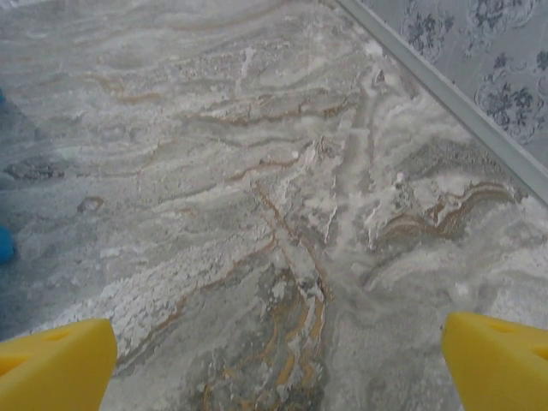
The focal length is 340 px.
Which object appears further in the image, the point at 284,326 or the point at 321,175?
the point at 321,175

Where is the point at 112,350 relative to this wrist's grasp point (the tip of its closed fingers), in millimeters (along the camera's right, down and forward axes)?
(-47, 5, 0)

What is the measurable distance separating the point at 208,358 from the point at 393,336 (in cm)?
8.3

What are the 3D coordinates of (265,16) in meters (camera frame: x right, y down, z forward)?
(-0.009, -0.167, 0.293)

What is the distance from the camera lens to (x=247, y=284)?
0.16 m

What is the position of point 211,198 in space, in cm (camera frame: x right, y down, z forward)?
(-3.7, -0.4, 19.1)

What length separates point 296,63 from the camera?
255mm

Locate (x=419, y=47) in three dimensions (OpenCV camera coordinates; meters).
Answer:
(0.145, -0.159, 0.333)

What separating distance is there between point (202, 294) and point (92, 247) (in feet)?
0.22

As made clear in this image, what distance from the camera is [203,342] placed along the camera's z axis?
150 mm

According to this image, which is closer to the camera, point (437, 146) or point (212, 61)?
point (437, 146)

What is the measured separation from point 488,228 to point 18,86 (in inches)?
13.15

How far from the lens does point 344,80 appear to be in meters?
0.24

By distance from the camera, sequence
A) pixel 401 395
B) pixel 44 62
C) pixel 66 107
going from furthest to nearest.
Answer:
pixel 44 62 > pixel 66 107 > pixel 401 395

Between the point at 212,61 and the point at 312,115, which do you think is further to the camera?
the point at 212,61

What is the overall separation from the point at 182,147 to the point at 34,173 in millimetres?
93

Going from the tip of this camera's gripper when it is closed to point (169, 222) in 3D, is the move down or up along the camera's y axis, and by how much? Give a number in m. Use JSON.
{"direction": "up", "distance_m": 0.026}

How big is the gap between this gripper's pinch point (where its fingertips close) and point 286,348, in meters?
0.06

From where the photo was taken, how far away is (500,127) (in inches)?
10.91

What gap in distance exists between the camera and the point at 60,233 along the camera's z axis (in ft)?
0.60

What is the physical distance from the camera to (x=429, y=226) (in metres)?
0.18

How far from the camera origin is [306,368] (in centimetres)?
14.3

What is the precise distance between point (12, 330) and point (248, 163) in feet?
0.47

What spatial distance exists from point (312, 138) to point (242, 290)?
0.11 metres

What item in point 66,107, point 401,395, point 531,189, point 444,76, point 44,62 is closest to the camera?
point 401,395

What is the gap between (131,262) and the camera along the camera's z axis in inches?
6.76

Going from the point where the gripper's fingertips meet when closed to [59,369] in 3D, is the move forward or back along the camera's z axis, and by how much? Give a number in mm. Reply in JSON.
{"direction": "back", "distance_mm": 22}
